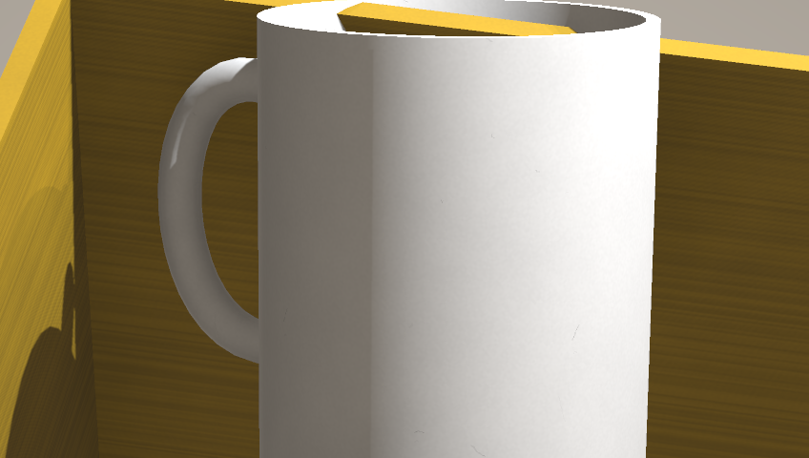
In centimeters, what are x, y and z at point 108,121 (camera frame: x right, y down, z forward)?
(-7.0, -2.5, 47.9)

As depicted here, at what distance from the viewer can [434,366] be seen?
0.394 m

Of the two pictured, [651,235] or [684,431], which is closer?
[651,235]

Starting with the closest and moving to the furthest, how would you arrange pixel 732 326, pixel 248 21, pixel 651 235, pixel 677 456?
pixel 651 235
pixel 248 21
pixel 732 326
pixel 677 456

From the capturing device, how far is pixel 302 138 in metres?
0.399

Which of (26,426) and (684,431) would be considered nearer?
(26,426)

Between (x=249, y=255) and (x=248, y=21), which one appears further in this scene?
(x=249, y=255)

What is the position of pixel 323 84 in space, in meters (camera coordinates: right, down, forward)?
(-0.016, -0.028, 0.392)

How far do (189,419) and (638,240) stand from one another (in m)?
0.176

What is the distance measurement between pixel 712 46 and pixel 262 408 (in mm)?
127

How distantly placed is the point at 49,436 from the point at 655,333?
150mm

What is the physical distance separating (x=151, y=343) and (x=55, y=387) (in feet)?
0.132

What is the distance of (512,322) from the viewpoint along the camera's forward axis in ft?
1.290

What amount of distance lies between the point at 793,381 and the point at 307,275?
0.158m

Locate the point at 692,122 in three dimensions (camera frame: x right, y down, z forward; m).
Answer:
(0.065, -0.024, 0.458)

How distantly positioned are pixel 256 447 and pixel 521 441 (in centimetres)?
16.3

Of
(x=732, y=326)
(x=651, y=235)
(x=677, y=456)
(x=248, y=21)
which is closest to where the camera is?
(x=651, y=235)

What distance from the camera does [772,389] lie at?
1.673 ft

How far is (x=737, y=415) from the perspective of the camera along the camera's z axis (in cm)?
51.7

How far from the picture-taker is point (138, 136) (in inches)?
18.92

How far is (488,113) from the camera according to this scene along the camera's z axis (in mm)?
384

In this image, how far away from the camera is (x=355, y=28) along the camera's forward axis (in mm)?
452

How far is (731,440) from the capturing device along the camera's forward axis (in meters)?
0.524
